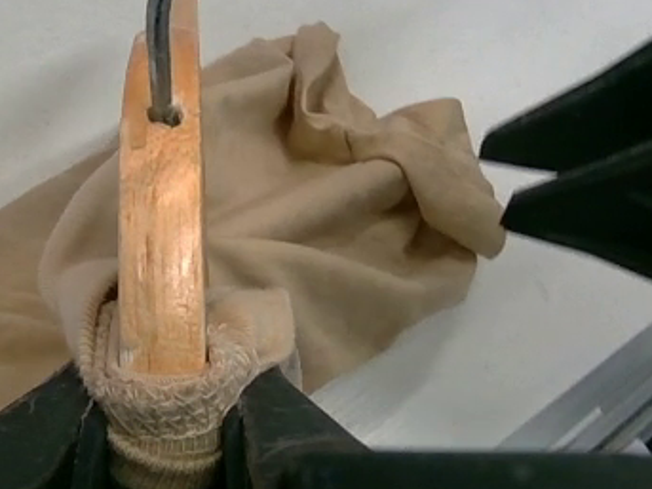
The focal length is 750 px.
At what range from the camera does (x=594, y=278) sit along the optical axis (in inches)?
20.78

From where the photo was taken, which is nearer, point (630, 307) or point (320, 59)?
point (320, 59)

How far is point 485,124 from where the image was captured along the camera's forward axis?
52.7 centimetres

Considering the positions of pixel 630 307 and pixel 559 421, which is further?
pixel 630 307

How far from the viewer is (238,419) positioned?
0.301ft

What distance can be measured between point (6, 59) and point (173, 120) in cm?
35.6

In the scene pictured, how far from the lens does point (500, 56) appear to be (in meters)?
0.55

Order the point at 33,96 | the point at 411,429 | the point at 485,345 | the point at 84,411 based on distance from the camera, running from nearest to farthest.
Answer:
the point at 84,411, the point at 33,96, the point at 411,429, the point at 485,345

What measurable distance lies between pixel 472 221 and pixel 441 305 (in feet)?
0.17

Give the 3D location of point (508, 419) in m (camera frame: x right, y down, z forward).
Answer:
(0.108, 0.106, 0.471)

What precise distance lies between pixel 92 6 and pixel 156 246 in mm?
386

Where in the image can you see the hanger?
(164, 212)

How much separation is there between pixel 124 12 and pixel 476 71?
24.4 centimetres

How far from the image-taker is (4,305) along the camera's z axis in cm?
37.1

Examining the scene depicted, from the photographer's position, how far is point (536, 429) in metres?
0.48

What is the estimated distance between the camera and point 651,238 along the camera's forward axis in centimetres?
25.6

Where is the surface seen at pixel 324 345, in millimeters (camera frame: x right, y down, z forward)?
(-2, 53, 399)

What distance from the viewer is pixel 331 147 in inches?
17.55
